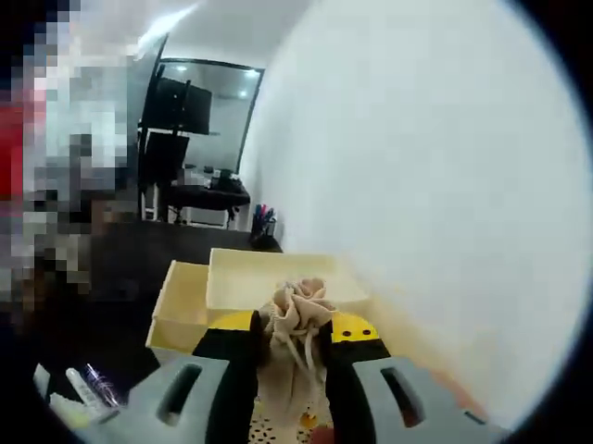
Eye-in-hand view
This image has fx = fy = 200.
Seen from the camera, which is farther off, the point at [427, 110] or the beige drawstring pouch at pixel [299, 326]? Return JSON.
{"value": "point at [427, 110]"}

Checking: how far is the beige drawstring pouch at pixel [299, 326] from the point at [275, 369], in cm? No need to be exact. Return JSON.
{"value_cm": 3}

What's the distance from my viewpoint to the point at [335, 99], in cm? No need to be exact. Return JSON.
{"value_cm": 44}

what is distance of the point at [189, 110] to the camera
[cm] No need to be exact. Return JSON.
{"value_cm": 98}

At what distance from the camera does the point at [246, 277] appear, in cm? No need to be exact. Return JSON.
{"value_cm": 25}

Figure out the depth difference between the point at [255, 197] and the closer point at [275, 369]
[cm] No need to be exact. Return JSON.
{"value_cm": 118}

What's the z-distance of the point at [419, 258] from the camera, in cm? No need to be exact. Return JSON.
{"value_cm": 21}

